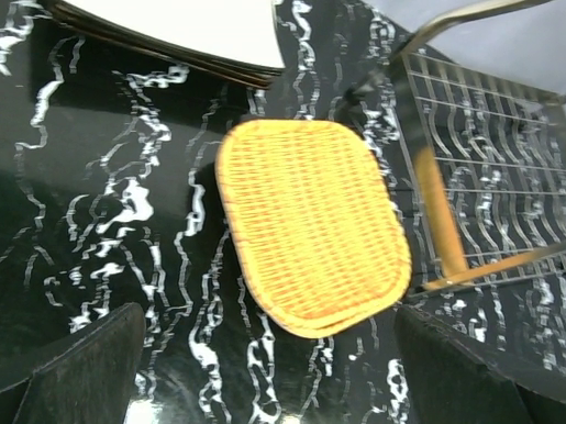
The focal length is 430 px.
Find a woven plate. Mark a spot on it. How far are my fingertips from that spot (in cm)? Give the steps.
Where the fingertips would meet: at (273, 314), depth ≈ 14.9 cm
Woven plate: at (322, 246), depth ≈ 42.5 cm
Forward = object depth − fingertip depth = 42.5 − 14.9 = 27.6 cm
Right of the fingertips ≈ 4.5 cm
Down from the fingertips ≈ -3.2 cm
Straight-line distance = √(forward² + right² + down²) = √(27.6² + 4.5² + (-3.2)²) = 28.1 cm
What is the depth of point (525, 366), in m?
0.091
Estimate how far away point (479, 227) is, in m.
0.605
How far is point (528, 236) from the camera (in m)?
0.664
